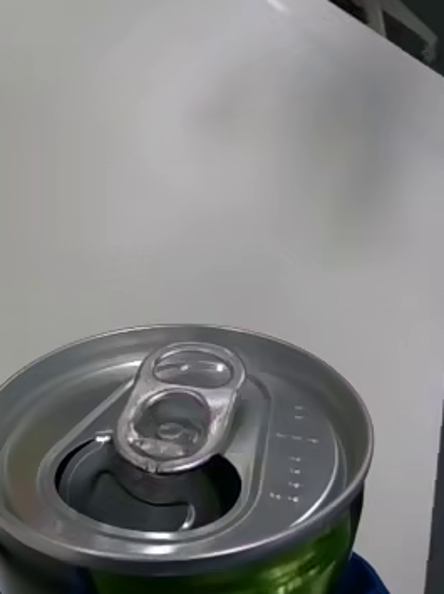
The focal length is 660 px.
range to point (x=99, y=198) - 42 centimetres
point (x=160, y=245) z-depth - 42 centimetres
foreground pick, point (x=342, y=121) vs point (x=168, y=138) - Point (x=168, y=138)
